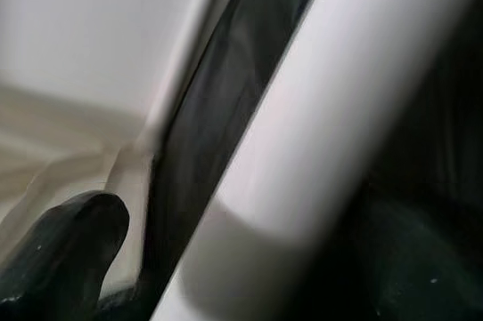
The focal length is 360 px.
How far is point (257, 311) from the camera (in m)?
0.088
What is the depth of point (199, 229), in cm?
9.6
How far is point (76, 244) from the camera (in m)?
0.070
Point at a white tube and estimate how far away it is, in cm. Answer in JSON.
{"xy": [380, 17], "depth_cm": 7.5}
